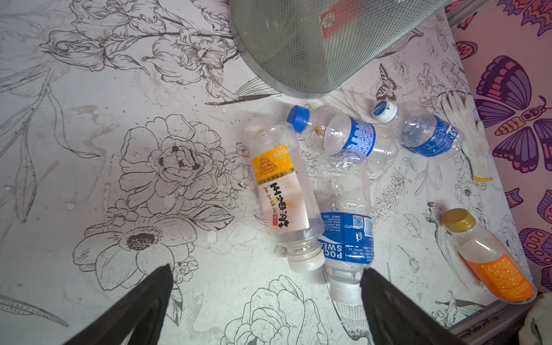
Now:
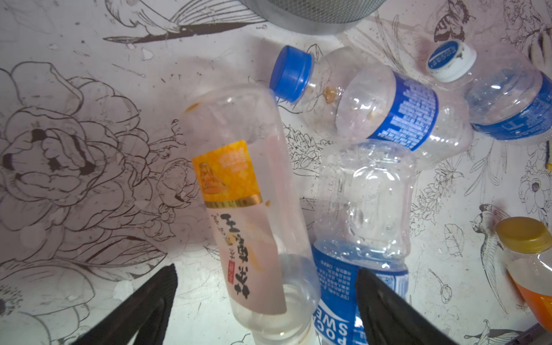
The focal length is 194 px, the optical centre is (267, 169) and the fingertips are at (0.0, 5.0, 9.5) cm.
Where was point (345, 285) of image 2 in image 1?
[337, 223]
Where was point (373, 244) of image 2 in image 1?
[349, 200]
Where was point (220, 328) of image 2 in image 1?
[264, 268]
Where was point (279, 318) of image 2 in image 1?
[303, 241]
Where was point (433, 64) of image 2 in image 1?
[376, 113]
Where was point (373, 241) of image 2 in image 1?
[349, 199]
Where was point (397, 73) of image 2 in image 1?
[351, 117]
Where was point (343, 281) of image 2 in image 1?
[336, 222]
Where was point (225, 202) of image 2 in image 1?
[274, 176]
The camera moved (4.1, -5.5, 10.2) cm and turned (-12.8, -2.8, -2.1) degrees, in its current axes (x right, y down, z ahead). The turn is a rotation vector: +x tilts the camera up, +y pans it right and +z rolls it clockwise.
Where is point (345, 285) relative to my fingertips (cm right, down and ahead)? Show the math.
Match in image 1: (337, 223)
Lens distortion: small
With the camera's turn undone = (337, 223) rotated by (12.8, 2.8, 2.1) degrees = (344, 182)
Shift in y = 182 - 285 = -103 px
Pixels from centre = 182 - 169 = 13 px
Depth = (focal length · move down - pixels from centre · move ahead) / shift = (194 · (-5.5) - 13 · 10.2) / (-103) = (-1067 - 132.6) / (-103) = -1199.6 / (-103) = 11.6 cm
Right of the camera ≈ 4.8 cm
Down from the camera ≈ 6.5 cm
From the fingertips = (right, down, depth) - fingertips = (4.8, 6.5, 11.6) - (0.0, 5.0, 9.5) = (4.8, 1.5, 2.1) cm
Between the fingers? no
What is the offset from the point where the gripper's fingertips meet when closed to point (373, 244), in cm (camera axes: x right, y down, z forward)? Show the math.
Match in image 1: (349, 200)
Lens distortion: small
With the camera's turn undone = (349, 200) rotated by (12.8, 2.8, 2.1) degrees = (359, 160)
Shift in y = 160 - 244 = -84 px
Pixels from centre = 160 - 169 = -9 px
Depth = (focal length · move down - pixels from centre · move ahead) / shift = (194 · (-5.5) - (-9) · 10.2) / (-84) = (-1067 - (-91.8)) / (-84) = -975.2 / (-84) = 11.6 cm
Right of the camera ≈ 6.4 cm
Down from the camera ≈ 4.2 cm
From the fingertips = (right, down, depth) - fingertips = (6.4, 4.2, 11.6) - (0.0, 5.0, 9.5) = (6.4, -0.8, 2.1) cm
Between the fingers? no
